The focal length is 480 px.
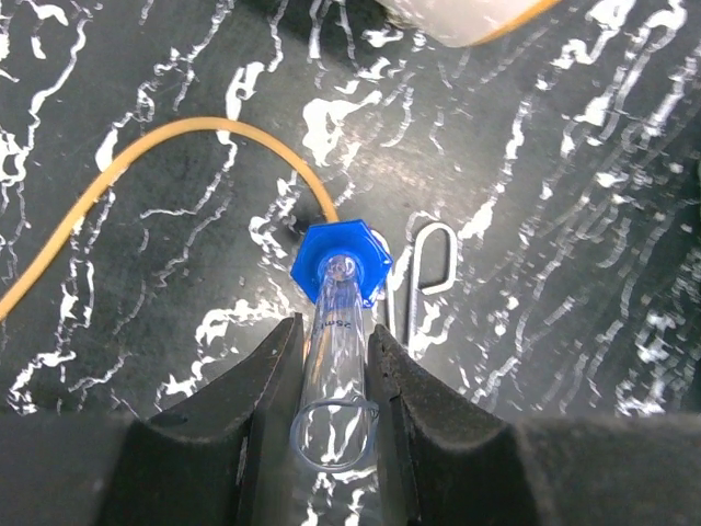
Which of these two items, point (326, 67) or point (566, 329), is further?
point (566, 329)

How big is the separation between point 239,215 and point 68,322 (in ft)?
0.429

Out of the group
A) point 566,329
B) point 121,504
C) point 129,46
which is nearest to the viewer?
point 121,504

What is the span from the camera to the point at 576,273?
35.3 cm

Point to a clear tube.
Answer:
[337,356]

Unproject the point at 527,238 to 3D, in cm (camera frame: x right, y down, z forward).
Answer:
(12.6, -1.8, 33.9)

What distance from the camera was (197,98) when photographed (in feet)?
0.917

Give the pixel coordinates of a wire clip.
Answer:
[431,263]

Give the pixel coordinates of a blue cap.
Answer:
[340, 263]

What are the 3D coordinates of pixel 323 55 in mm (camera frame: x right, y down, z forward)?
(-16, -125, 286)

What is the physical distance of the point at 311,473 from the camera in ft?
1.178

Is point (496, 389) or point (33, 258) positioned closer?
point (33, 258)

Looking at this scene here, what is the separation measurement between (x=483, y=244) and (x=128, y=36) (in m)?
0.258

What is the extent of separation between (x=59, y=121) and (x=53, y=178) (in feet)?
0.110

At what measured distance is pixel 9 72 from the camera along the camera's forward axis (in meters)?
0.260

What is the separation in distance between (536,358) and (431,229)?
138mm

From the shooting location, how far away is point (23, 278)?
286 millimetres

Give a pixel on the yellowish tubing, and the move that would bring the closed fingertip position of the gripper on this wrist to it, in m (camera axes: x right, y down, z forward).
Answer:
(105, 181), offset (-0.141, -0.068, 0.129)

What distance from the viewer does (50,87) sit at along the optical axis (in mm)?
265

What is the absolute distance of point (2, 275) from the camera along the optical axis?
11.24 inches

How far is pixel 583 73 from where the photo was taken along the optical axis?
0.316 meters
